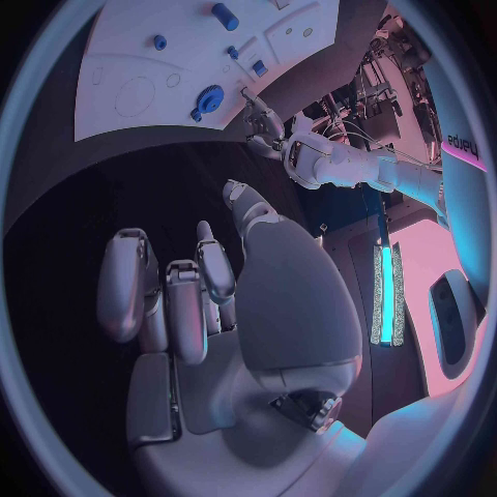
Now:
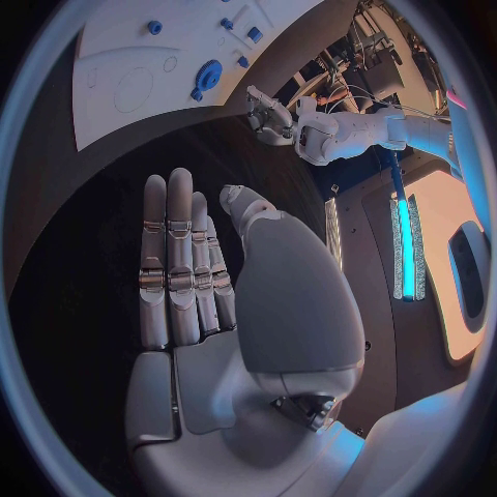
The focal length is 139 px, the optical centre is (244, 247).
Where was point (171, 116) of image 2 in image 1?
[169, 130]
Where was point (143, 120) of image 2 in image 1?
[142, 127]
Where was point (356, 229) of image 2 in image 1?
[340, 269]
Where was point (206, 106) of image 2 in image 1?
[204, 127]
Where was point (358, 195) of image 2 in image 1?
[345, 237]
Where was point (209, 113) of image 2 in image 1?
[208, 134]
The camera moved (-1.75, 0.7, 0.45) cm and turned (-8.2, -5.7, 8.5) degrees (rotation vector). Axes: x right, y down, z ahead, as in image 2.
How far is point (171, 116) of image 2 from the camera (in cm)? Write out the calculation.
Match in image 1: (169, 130)
Lens distortion: too large to triangulate
Estimated depth ≈ 21.6 cm
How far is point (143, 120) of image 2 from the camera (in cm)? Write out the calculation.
Match in image 1: (142, 127)
Lens distortion: too large to triangulate
Estimated depth ≈ 16.7 cm
